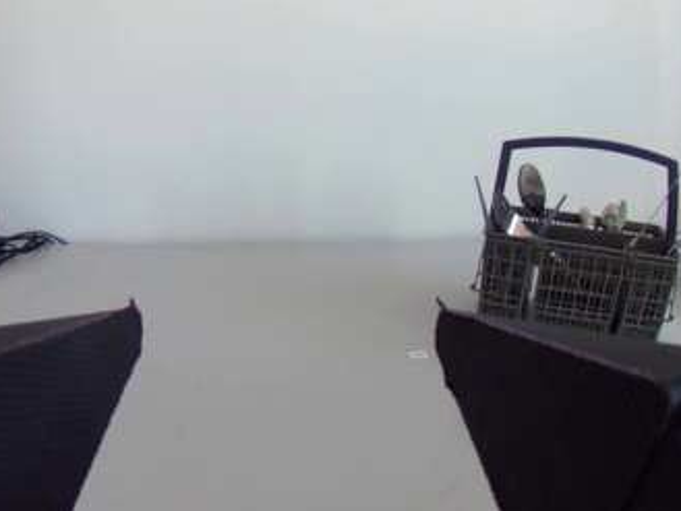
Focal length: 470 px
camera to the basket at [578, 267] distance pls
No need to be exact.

The depth of the basket at [578, 267] is 43 cm.

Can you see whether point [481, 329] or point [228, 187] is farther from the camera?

Of point [481, 329] and point [228, 187], the one sitting further away is point [228, 187].

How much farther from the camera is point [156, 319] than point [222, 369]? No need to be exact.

Along the optical axis, point [156, 319] is offset behind point [222, 369] by 8 cm.

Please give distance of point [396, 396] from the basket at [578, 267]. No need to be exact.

The vector from point [396, 396] to the basket at [578, 267] has a length of 22 cm.

